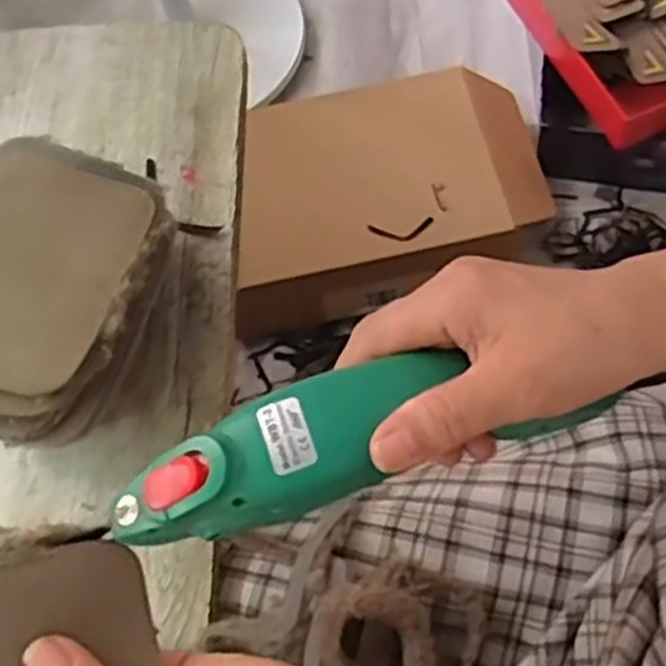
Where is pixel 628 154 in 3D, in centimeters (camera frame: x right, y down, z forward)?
(37.3, -22.5, 102.4)

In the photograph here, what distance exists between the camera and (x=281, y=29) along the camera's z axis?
48.74 inches

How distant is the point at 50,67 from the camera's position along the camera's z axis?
59.8 centimetres

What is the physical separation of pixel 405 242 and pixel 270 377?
0.798 feet

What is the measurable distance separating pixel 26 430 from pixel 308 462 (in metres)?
0.184

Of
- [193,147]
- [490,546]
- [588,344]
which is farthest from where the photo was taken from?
[193,147]

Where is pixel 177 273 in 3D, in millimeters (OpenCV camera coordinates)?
(-95, -39, 529)

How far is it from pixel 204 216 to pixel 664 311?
1.027 ft

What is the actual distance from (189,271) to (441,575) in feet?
0.752

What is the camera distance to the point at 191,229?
53.8cm

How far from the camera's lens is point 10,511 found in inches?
19.62

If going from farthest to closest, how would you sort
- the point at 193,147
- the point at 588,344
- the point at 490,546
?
the point at 193,147, the point at 490,546, the point at 588,344

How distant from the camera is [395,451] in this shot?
0.300m

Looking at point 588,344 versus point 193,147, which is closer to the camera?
point 588,344

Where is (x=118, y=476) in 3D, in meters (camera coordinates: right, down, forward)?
(-0.117, 0.076, 0.491)

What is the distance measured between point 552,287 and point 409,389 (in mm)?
66

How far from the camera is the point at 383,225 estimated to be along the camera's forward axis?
1.014 m

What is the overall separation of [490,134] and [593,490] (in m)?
0.680

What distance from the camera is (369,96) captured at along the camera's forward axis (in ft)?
3.462

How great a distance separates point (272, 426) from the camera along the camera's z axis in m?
0.306

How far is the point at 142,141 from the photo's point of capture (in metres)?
0.569

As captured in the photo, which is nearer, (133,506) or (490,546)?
(133,506)
